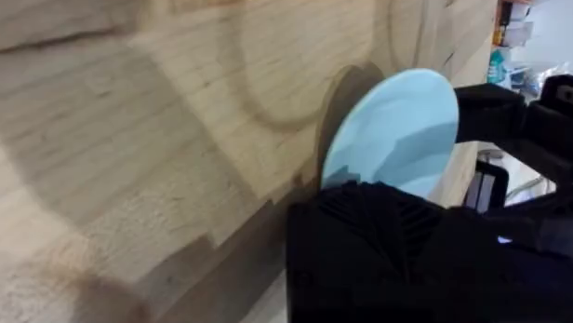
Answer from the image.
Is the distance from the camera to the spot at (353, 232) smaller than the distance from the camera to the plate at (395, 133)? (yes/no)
yes
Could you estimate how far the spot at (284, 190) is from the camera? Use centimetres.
approximately 16.4 centimetres
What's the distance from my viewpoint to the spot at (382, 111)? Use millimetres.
approximately 187 millimetres
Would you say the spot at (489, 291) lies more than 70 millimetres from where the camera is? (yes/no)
yes
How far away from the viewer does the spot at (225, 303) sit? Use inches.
approximately 5.6 inches
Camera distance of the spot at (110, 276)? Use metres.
approximately 0.098 metres
